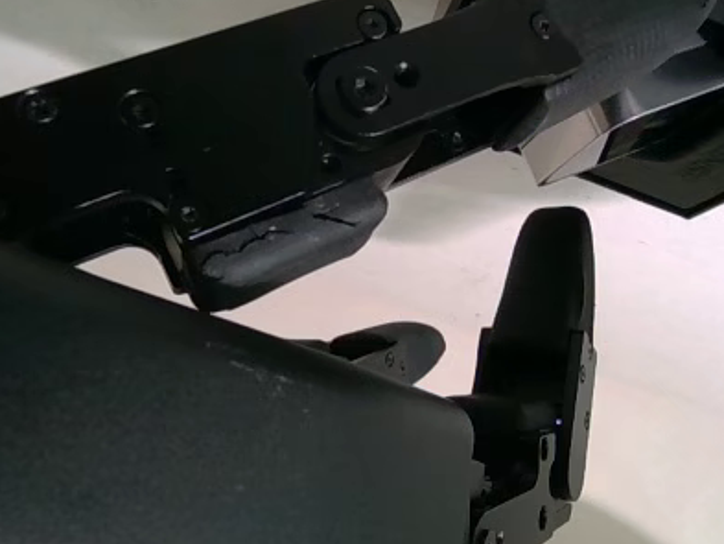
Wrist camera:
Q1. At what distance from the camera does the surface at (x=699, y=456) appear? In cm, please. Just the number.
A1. 95.8

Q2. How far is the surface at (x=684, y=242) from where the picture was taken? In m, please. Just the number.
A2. 0.310

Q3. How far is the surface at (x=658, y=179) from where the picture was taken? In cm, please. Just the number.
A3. 17.6

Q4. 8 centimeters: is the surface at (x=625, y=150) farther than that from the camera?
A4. Yep

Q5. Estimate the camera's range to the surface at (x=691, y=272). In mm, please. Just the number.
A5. 344

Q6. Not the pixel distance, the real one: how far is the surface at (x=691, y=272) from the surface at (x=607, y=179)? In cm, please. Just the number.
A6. 18.7

